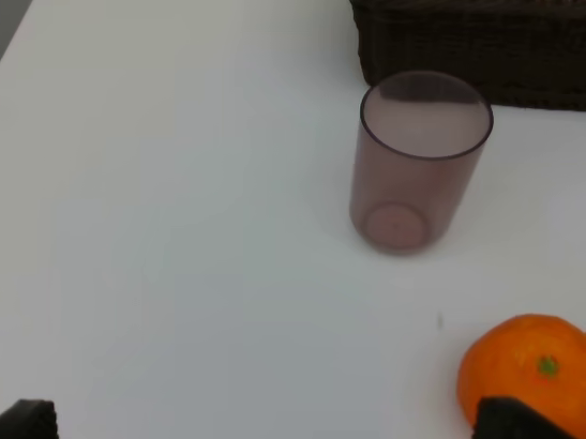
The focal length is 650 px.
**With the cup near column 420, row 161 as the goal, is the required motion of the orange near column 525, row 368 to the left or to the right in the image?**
left

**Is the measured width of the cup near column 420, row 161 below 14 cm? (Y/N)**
Y

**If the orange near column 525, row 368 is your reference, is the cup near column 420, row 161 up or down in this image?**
up

